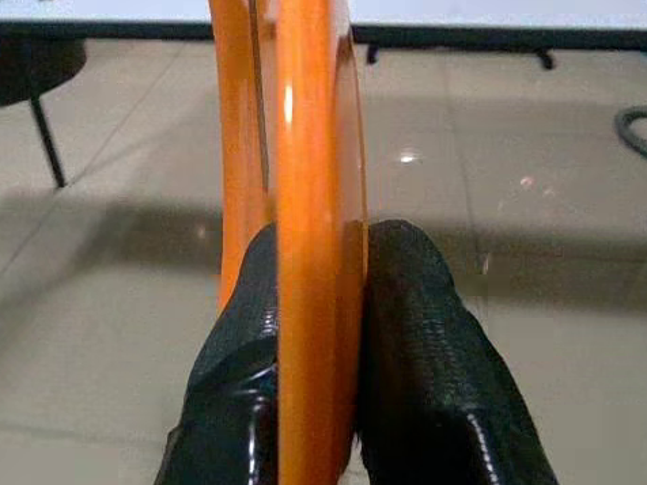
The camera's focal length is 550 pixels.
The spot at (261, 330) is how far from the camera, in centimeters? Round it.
The spot at (261, 330) sits about 6 centimeters away.

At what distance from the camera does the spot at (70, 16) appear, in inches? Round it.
The depth is 20 inches.

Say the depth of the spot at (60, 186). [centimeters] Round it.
The camera is 135 centimeters from the spot at (60, 186).

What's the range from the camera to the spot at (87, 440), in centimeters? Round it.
Looks like 88 centimeters.

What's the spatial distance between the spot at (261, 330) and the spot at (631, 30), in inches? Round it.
roughly 20 inches

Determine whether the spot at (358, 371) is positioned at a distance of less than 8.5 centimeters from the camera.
yes

